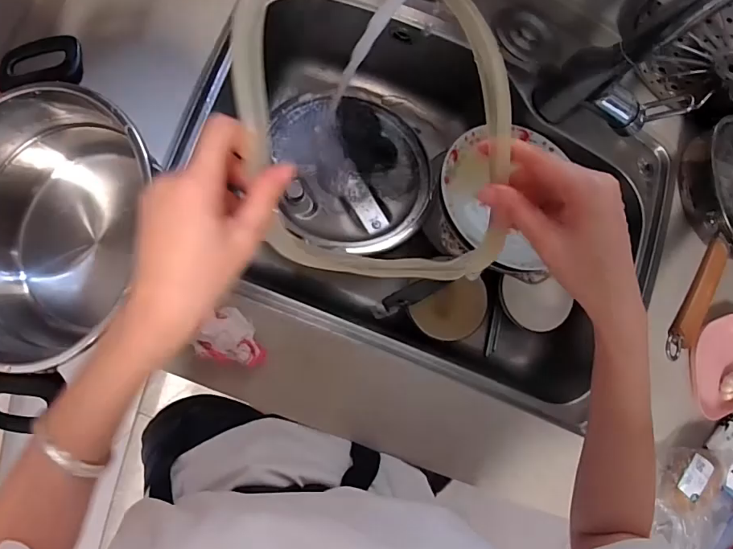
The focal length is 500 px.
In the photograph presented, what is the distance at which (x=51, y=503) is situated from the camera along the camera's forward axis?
0.232m

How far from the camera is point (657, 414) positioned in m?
0.569

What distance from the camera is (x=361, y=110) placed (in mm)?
706

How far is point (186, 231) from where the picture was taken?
23.9 cm

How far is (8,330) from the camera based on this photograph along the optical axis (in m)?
0.376

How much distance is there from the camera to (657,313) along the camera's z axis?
22.36 inches

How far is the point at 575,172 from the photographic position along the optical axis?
265 millimetres

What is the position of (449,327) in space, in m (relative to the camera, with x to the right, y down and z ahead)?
(0.119, 0.073, 0.704)

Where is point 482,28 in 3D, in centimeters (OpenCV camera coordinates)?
(7.3, -14.6, 26.0)

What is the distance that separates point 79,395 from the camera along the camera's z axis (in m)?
0.239

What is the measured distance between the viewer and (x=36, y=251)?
471 millimetres

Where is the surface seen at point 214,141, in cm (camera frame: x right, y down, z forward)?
(-7.7, -7.3, 24.8)
